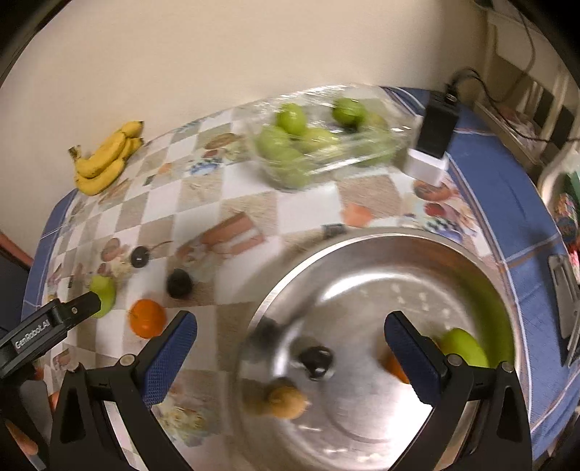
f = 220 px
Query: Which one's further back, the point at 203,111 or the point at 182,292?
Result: The point at 203,111
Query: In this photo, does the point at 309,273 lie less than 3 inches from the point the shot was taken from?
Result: No
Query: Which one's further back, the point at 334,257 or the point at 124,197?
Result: The point at 124,197
